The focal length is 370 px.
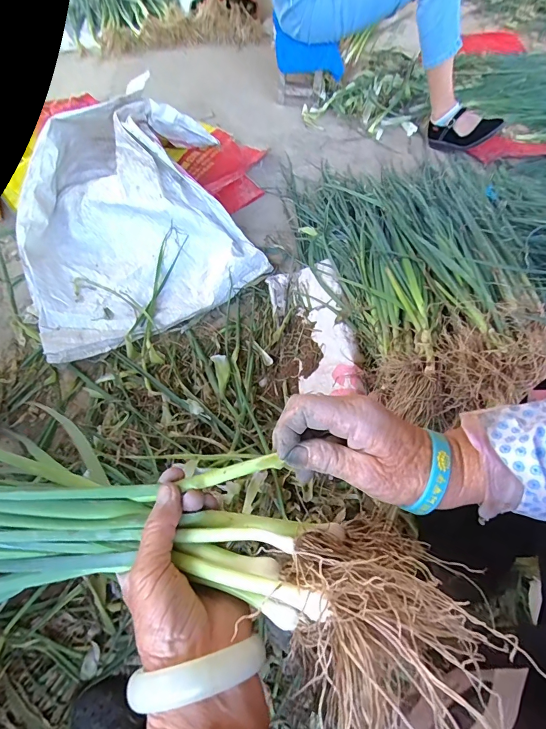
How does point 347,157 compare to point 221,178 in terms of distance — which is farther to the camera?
point 347,157

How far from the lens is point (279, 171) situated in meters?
1.134

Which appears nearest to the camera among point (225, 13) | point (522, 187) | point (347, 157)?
point (522, 187)

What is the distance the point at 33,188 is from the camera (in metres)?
0.875

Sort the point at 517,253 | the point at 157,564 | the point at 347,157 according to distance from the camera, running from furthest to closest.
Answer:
the point at 347,157
the point at 517,253
the point at 157,564

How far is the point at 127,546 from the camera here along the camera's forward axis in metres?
0.250

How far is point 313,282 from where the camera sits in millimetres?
855

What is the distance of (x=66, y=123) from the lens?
891 mm

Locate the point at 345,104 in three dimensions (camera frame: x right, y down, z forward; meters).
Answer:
(0.246, -0.885, 1.254)

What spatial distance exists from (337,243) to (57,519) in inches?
30.53

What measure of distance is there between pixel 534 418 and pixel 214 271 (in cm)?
77.3

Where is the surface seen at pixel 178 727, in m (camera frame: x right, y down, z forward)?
(-0.047, 0.180, 0.183)

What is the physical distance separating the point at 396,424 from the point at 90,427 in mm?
655

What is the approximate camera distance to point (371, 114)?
1258 millimetres

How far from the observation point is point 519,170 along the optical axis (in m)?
1.146

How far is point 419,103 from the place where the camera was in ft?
4.086

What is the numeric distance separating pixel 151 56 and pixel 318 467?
1.780m

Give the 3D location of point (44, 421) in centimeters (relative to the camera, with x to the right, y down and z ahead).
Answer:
(-45.6, 11.3, 73.6)

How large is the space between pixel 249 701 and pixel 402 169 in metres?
1.270

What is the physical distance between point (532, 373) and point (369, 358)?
0.858 ft

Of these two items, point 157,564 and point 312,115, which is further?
point 312,115

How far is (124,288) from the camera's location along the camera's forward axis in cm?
87.8

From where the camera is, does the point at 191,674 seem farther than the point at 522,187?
No
